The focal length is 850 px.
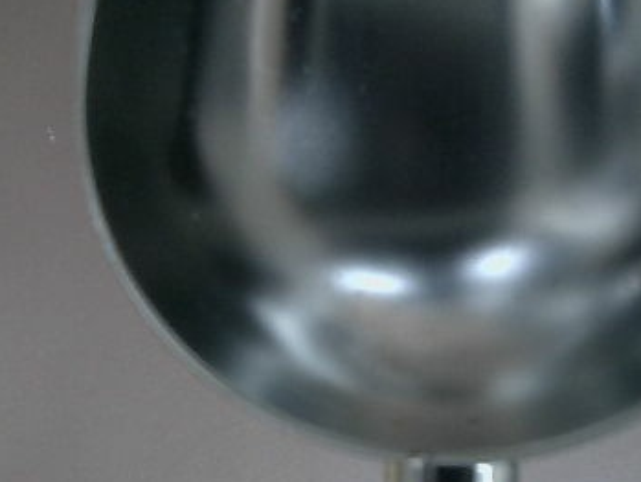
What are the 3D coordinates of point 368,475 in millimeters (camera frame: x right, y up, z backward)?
(23, -115, -409)

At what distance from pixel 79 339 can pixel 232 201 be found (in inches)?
10.27

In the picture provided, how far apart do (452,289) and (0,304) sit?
0.284m

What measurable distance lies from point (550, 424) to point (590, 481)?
1.092ft

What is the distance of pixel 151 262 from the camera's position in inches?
5.26

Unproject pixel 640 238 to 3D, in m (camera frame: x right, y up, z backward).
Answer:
(0.051, 0.000, -0.135)

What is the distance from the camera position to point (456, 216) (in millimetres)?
136

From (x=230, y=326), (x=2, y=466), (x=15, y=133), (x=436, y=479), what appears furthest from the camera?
(x=2, y=466)

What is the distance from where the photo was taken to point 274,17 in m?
0.139

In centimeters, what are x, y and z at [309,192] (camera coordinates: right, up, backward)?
(-0.2, 0.8, -13.8)

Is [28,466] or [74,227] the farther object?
[28,466]

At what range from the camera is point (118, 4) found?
0.455 feet

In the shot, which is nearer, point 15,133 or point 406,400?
point 406,400

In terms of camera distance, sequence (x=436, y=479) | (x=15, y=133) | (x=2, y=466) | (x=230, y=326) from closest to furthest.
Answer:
(x=436, y=479), (x=230, y=326), (x=15, y=133), (x=2, y=466)

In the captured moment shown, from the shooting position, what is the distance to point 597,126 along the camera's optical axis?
0.449 ft

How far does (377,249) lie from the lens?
0.445 feet

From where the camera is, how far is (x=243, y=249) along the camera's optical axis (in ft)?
0.446

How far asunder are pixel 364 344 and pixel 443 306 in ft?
0.046

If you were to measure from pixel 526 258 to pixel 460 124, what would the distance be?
24 millimetres

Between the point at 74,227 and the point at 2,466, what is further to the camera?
the point at 2,466

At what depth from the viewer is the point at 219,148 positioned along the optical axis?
0.139 metres

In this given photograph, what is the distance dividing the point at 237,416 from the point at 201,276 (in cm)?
27.1

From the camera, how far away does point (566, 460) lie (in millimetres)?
418
